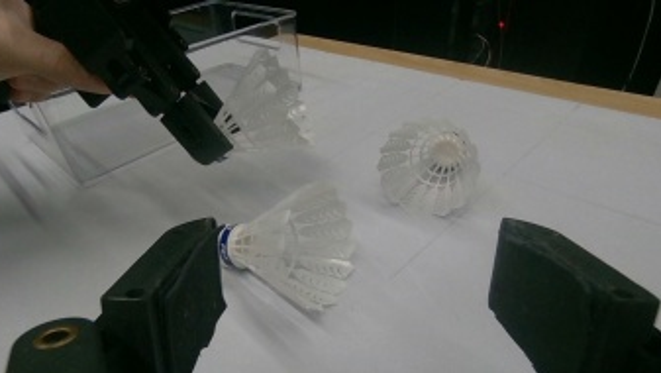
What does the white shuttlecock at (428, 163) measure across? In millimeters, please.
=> 61 millimeters
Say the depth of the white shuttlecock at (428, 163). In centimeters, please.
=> 26.4 centimeters
